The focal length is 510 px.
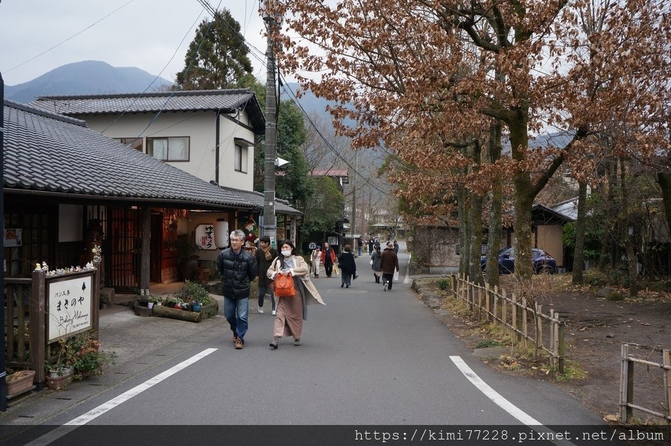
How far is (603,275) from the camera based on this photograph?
2008cm

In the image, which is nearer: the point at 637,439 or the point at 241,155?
the point at 637,439

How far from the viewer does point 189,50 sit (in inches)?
1377

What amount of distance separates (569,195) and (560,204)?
13.5 ft

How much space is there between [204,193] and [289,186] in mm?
18231

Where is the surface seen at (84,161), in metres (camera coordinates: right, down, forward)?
(-5.60, -1.37, 11.48)

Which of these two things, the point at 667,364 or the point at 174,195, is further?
the point at 174,195

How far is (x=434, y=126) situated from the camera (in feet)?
33.9

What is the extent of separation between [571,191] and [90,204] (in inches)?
1241

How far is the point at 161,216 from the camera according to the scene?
56.2 ft

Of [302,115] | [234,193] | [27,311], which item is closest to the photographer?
[27,311]

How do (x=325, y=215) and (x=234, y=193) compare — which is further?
(x=325, y=215)

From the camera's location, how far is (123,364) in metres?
7.23

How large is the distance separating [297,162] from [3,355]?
92.8 feet

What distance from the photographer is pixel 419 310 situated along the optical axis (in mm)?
14617

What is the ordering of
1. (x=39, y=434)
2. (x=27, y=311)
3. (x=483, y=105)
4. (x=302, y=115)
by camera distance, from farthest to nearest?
(x=302, y=115) > (x=483, y=105) > (x=27, y=311) > (x=39, y=434)

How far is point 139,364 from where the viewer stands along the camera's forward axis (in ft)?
24.0

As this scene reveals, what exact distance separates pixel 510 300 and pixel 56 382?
6.92 meters

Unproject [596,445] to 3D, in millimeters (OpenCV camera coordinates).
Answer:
(2285, 1941, 4500)

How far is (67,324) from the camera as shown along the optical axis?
20.2 feet

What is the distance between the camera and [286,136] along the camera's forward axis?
32406 millimetres

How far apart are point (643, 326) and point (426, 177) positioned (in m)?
6.39

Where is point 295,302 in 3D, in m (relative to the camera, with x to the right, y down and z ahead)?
(-0.67, 1.34, 8.68)
